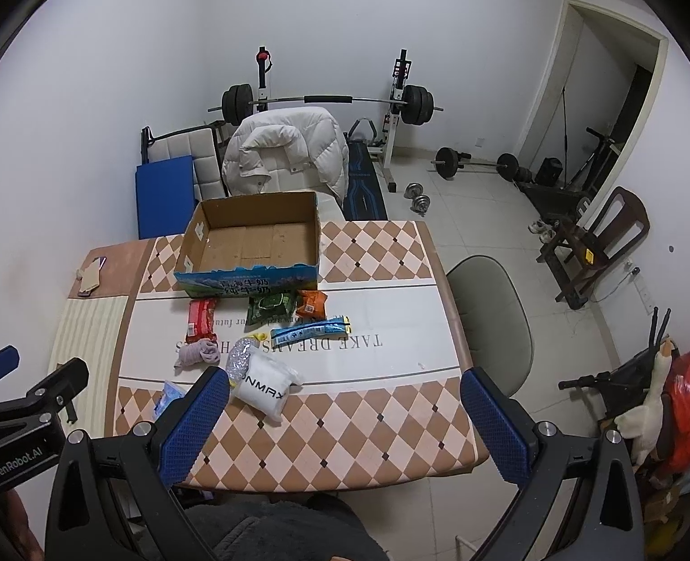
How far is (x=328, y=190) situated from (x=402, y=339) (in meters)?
0.917

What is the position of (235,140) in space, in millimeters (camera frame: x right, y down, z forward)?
(-486, -619, 1041)

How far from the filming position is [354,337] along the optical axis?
0.663 m

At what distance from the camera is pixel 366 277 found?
75.9 centimetres

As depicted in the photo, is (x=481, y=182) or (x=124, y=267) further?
(x=481, y=182)

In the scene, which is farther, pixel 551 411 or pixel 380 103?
pixel 380 103

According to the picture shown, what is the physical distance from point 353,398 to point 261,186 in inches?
40.72

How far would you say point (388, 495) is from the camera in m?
0.923

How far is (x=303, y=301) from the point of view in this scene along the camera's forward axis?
2.244ft

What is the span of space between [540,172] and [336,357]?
2.841m

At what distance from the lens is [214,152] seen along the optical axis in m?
1.073

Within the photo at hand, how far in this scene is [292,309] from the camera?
2.233 feet

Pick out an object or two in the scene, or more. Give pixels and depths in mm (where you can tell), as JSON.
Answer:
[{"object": "grey chair", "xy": [490, 317], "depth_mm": 601}, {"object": "white bag", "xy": [267, 384]}]

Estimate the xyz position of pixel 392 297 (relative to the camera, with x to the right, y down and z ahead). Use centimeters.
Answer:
(12.6, 4.5, 73.0)

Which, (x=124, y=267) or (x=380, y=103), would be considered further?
(x=380, y=103)

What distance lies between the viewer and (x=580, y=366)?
1286 millimetres

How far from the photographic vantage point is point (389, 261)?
2.608ft

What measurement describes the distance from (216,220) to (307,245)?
0.312 meters
